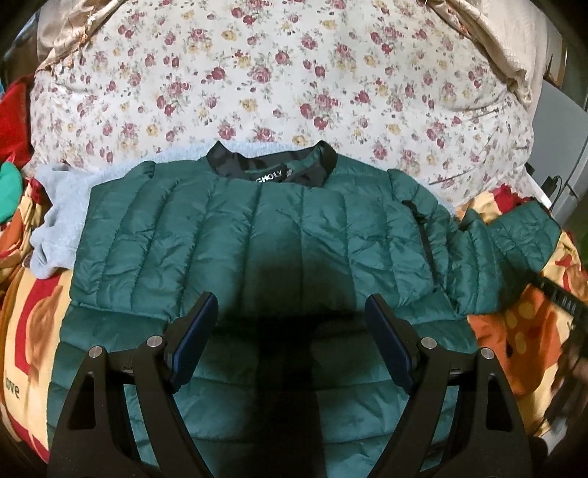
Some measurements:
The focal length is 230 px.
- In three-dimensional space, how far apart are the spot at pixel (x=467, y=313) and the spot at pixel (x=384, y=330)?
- about 22.2 cm
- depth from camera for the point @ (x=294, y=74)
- about 30.2 cm
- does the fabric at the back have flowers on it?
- yes, it has a pink and red floral print.
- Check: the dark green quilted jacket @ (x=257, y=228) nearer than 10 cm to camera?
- no
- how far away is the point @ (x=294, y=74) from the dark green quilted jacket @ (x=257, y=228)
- about 28.2 cm
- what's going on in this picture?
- a dark green quilted jacket is laid out on a colorful patterned cloth in front of a floral fabric, with black gripper fingers reaching in from the bottom and another gripper at the right edge by a sleeve.
